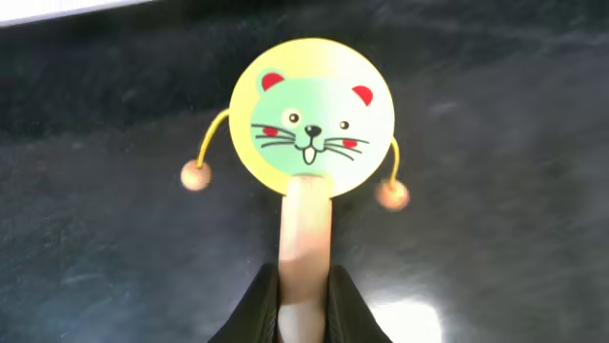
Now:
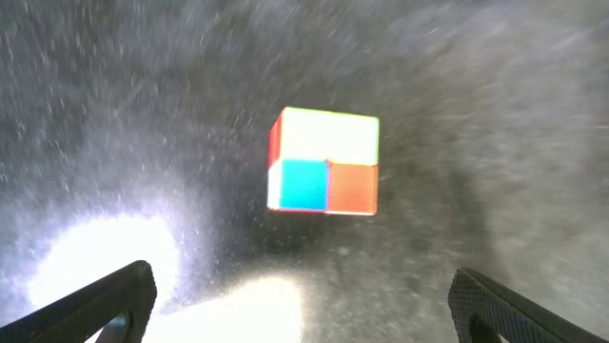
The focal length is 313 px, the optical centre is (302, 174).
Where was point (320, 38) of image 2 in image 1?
out of view
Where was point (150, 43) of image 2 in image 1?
[598, 187]
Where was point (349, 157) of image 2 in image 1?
out of view
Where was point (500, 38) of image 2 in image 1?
out of view
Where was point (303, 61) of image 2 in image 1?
out of view
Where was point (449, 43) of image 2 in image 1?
out of view
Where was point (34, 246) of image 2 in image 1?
out of view
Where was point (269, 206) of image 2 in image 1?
out of view
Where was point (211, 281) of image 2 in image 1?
out of view
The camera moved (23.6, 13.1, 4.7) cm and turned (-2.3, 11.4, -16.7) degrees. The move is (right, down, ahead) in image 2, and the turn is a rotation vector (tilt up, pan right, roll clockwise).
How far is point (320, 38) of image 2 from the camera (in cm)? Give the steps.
In image 1: out of view, so can't triangulate
Depth by eye ≈ 21.5 cm
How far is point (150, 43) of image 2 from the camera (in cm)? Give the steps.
In image 1: (598, 187)
Lens distortion: small
Without the rotation = (598, 187) rotated by (2.3, -11.4, 16.7) degrees = (486, 238)
Shift in x = 486 − 150 = 336 px
Pixels from centre = 486 − 302 = 184 px
Depth = (focal length × move right − pixels from centre × move ahead) ÷ shift = (313 × 23.6 − 184 × 4.7) ÷ 336 = (7386.8 − 864.8) ÷ 336 = 6522 ÷ 336 = 19.4 cm
